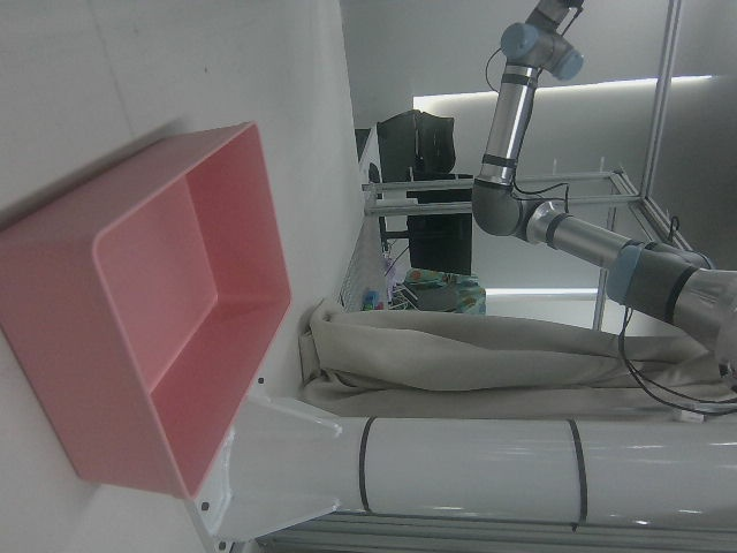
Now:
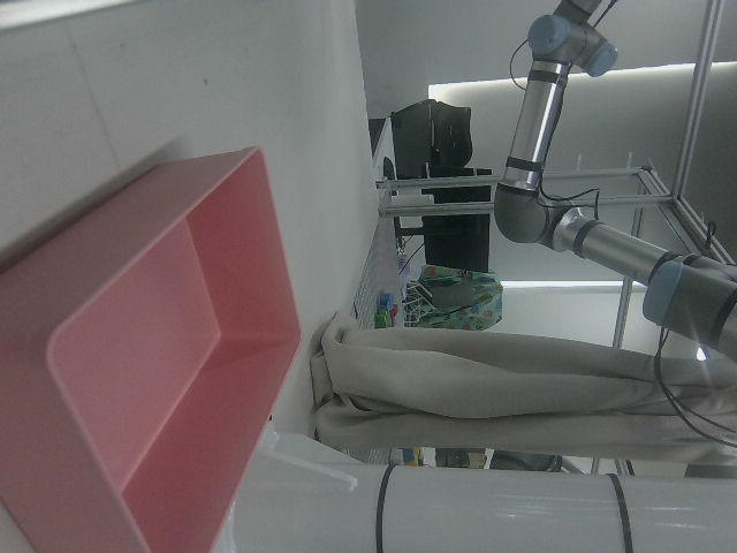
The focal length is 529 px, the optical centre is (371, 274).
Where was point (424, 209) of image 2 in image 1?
[408, 208]
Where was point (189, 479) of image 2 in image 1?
[193, 408]
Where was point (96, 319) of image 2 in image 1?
[113, 263]
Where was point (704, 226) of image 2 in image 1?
[668, 221]
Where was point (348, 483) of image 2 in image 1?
[334, 430]
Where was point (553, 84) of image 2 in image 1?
[524, 86]
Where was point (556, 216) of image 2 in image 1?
[530, 209]
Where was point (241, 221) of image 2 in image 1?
[238, 190]
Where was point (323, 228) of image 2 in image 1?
[310, 218]
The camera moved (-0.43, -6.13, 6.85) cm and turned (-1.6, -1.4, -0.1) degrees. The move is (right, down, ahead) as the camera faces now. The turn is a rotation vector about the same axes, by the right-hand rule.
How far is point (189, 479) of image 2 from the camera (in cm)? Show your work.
In image 1: (193, 408)
Lens distortion: small
Without the rotation = (193, 408) rotated by (1.6, 1.4, 0.1) degrees = (208, 391)
Shift in y = 391 - 479 = -88 px
Pixels from centre = 391 - 274 = 117 px
Depth = (focal length * move down - pixels from centre * move ahead) / shift = (529 * (-6.13) - 117 * 6.85) / (-88) = (-3242.77 - 801.45) / (-88) = -4044.22 / (-88) = 46.0 cm
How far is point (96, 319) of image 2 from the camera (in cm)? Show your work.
In image 1: (113, 263)
Lens distortion: small
Without the rotation = (113, 263) rotated by (1.6, 1.4, 0.1) degrees = (129, 248)
Shift in y = 248 - 319 = -71 px
Pixels from centre = 248 - 274 = -26 px
Depth = (focal length * move down - pixels from centre * move ahead) / shift = (529 * (-6.13) - (-26) * 6.85) / (-71) = (-3242.77 - (-178.1)) / (-71) = -3064.67 / (-71) = 43.2 cm
